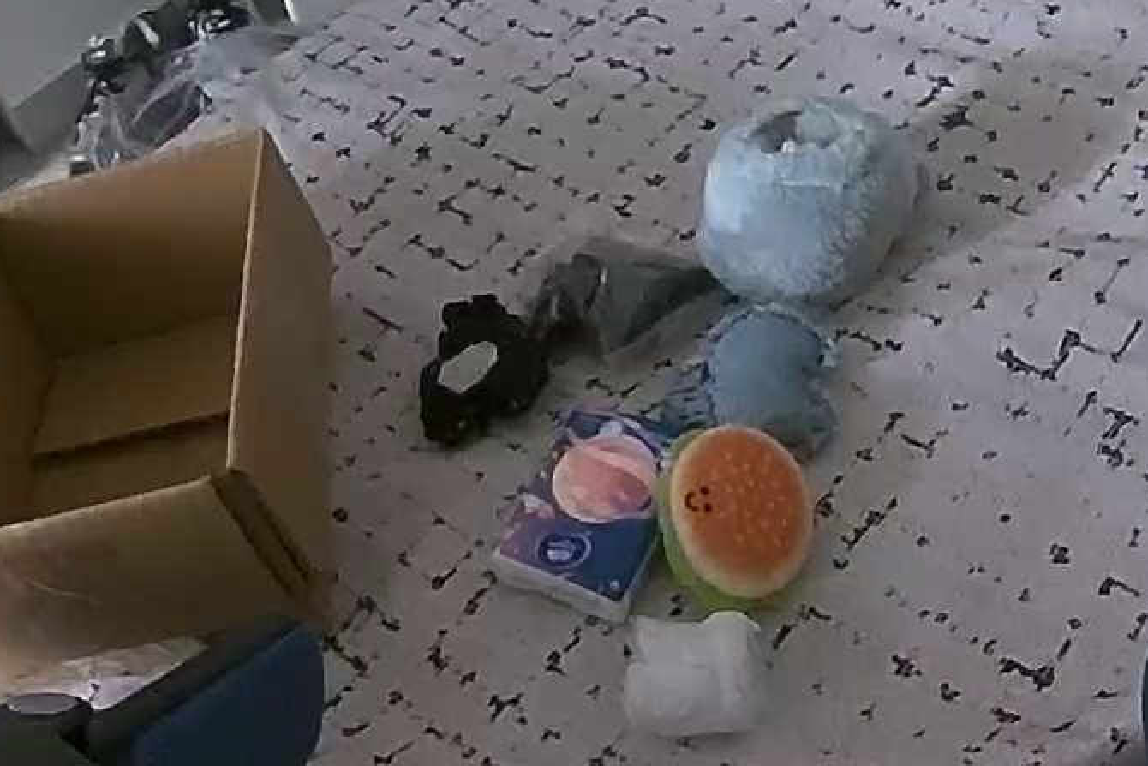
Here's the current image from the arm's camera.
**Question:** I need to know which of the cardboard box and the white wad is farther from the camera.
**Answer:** the cardboard box

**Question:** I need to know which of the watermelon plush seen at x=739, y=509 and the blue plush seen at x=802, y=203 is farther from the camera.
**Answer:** the blue plush

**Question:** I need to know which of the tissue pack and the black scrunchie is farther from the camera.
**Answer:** the black scrunchie

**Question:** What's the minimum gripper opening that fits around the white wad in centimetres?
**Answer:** roughly 4.5 cm

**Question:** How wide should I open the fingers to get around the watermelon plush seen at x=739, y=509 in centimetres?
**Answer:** roughly 5.1 cm

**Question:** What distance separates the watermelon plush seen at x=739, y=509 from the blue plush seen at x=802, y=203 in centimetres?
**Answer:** roughly 13.0 cm

